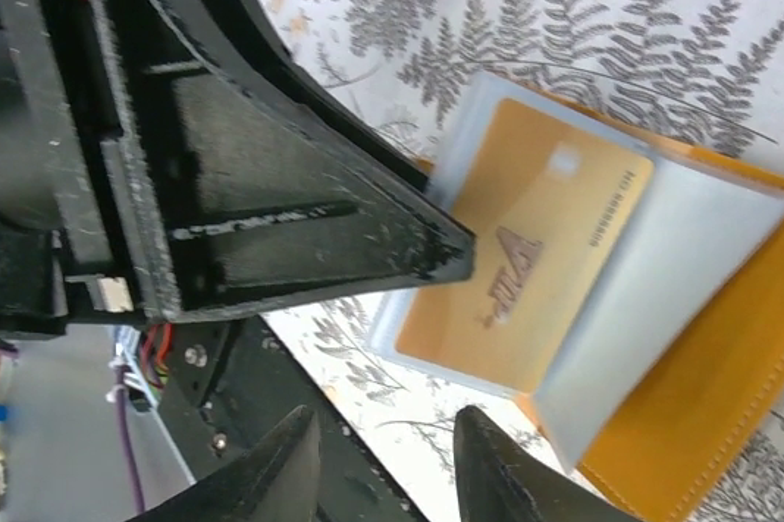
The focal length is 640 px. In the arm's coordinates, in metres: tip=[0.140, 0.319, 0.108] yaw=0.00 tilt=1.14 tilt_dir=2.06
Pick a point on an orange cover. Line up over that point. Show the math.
Orange cover: pixel (670, 442)
Spot straight below the gripper: (568, 407)
Offset right in the picture ≈ 0.030 m
Offset up in the picture ≈ -0.009 m
Picture right, in the arm's axes = (cos(yaw), sin(yaw)) = (cos(0.00), sin(0.00)) = (1.000, 0.000)
Picture up, in the arm's axes = (-sin(yaw), cos(yaw)) = (0.000, 1.000)
Move = offset right × picture right + offset up × picture up = 0.030 × (1.000, 0.000) + (-0.009) × (0.000, 1.000) = (0.030, -0.009) m
Target = tip + move = (0.140, 0.319) + (0.030, -0.009) = (0.170, 0.310) m
Distance to move = √(0.030² + (-0.009)²) = 0.031 m
Lined up to begin with (within 0.02 m)? 0.031 ≥ 0.02, so no
